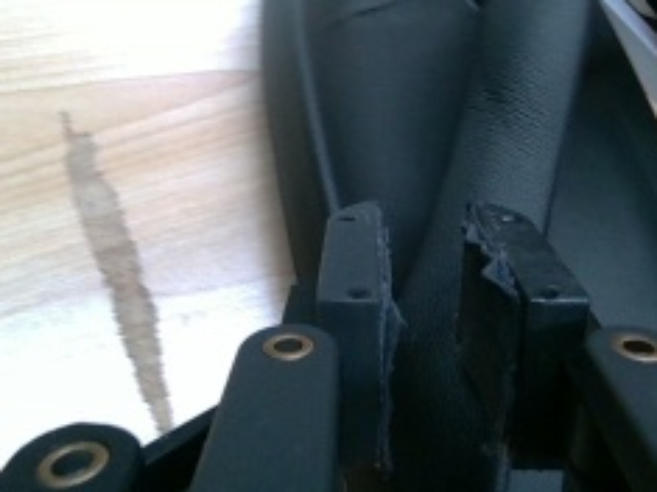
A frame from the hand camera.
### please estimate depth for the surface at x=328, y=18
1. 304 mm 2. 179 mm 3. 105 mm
2

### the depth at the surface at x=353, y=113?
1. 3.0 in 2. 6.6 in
2

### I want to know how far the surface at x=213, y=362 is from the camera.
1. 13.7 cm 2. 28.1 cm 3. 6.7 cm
1

